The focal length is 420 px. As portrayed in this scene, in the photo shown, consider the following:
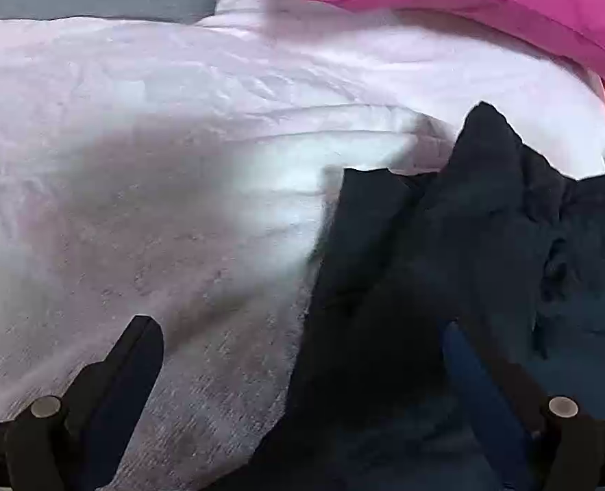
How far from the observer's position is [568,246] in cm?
18.8

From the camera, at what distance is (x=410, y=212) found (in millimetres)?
199

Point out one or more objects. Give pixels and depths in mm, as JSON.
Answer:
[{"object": "dark navy garment", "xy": [518, 329], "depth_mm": 158}, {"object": "pale pink blanket", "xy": [24, 177], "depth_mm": 180}]

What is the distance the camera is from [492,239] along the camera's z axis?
182 millimetres

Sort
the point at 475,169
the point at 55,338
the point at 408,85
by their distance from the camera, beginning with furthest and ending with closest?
1. the point at 408,85
2. the point at 475,169
3. the point at 55,338

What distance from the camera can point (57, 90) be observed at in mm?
218

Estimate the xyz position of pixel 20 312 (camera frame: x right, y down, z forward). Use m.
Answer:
(-0.120, 0.031, 0.149)

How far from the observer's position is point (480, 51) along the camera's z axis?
31.9 cm

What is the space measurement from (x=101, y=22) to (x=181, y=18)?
6.7 cm

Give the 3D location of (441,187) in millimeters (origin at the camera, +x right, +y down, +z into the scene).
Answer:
(69, -28, 198)

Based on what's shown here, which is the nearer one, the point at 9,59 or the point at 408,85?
the point at 9,59

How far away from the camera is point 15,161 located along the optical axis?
0.603ft

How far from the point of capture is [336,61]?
12.72 inches

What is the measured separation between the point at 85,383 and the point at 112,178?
5.49 inches

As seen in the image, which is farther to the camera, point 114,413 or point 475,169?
point 475,169

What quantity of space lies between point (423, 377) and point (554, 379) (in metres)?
0.064

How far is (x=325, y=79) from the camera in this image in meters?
0.301

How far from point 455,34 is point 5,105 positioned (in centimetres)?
35.7
